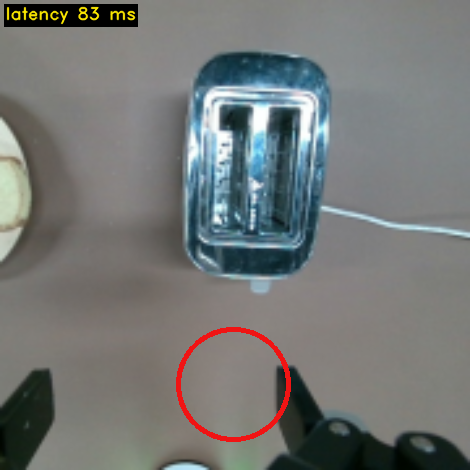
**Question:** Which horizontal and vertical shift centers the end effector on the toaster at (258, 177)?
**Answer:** 8.8 centimeters right, 9.4 centimeters up.

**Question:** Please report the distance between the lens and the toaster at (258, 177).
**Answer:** 41.5 centimeters.

